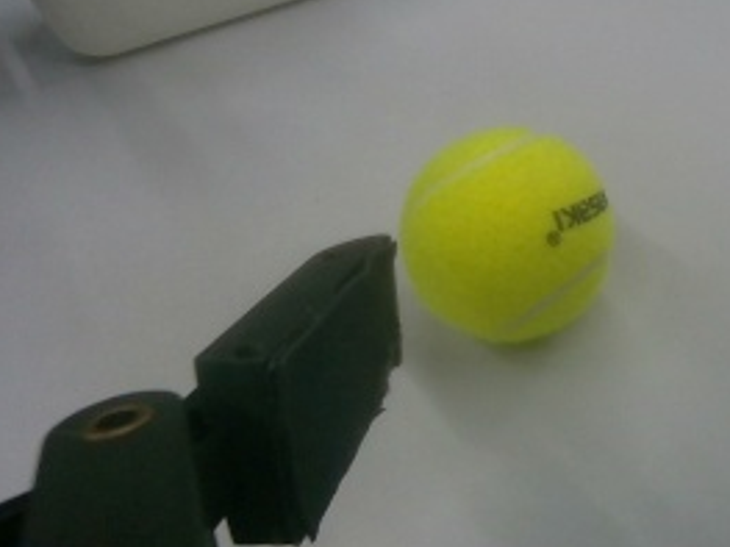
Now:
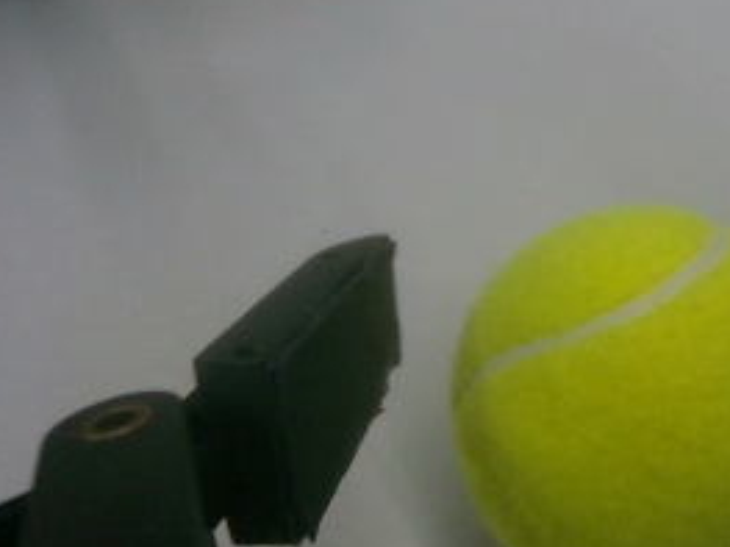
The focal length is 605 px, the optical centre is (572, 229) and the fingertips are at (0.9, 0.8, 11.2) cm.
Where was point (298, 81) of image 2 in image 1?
[290, 114]
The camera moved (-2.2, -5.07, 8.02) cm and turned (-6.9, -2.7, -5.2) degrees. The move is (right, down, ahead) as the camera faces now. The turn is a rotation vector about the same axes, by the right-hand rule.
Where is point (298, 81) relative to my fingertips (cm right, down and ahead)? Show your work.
In image 1: (290, 114)
Lens distortion: small
Corrected for the turn = (290, 114) rotated by (6.9, 2.7, 5.2) degrees = (330, 15)
Shift in y = 15 - 81 = -66 px
Pixels from centre = 15 - 229 = -214 px
Depth = (focal length * move down - pixels from centre * move ahead) / shift = (605 * (-5.07) - (-214) * 8.02) / (-66) = (-3067.35 - (-1716.28)) / (-66) = -1351.07 / (-66) = 20.5 cm
Right of the camera = (x - centre x) * depth / focal length = (298 - 572) * 20.5 / 605 = -9.3 cm
Down from the camera = (y - centre y) * depth / focal length = (81 - 229) * 20.5 / 605 = -5.0 cm
Offset = (right, down, depth) - fingertips = (-9.3, -5.0, 20.5) - (0.9, 0.8, 11.2) = (-10.2, -5.8, 9.3) cm
Between the fingers? no
